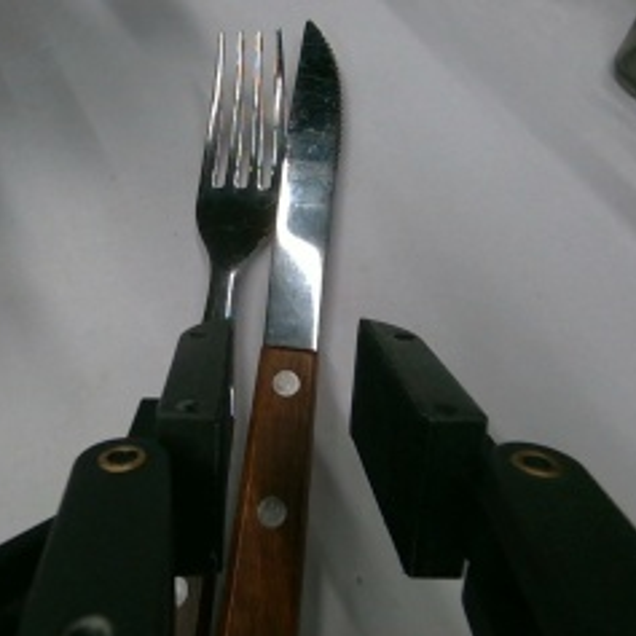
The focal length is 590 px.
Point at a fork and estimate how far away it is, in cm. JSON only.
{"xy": [237, 189], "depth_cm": 16.4}
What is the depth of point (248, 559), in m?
0.108
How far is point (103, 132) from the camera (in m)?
0.181
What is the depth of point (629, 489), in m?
0.122
